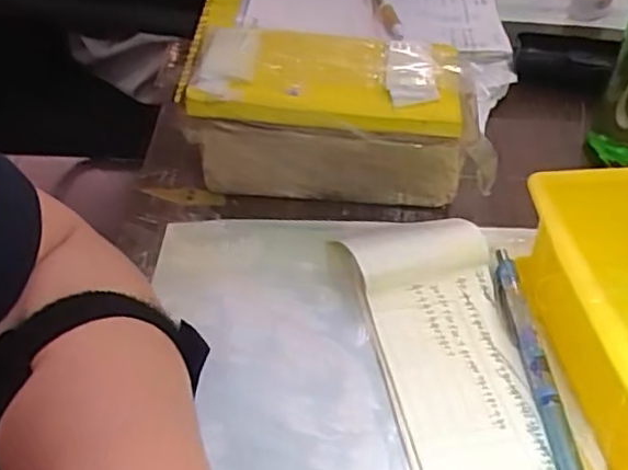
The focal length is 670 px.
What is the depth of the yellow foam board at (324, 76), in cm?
40.0
